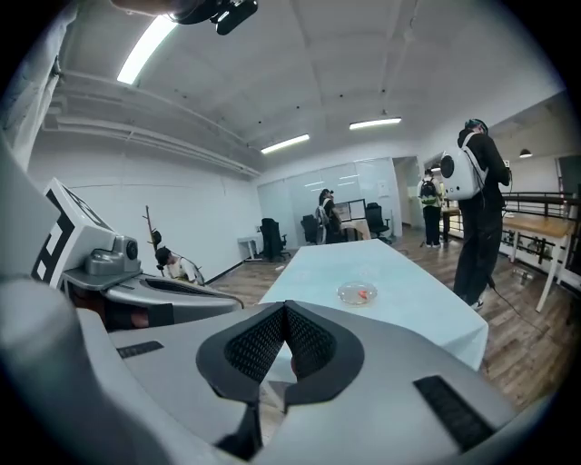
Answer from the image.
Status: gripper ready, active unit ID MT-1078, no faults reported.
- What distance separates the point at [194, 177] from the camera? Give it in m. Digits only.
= 2.55
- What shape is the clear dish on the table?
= The clear dish is round.
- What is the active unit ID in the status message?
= The active unit ID is MT-1078.
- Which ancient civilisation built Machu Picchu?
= The Inca
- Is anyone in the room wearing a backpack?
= Yes, the person standing on the right is wearing a white backpack.
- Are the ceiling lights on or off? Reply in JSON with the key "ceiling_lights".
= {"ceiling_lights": "on"}
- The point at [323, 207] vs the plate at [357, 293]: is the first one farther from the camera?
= Yes.
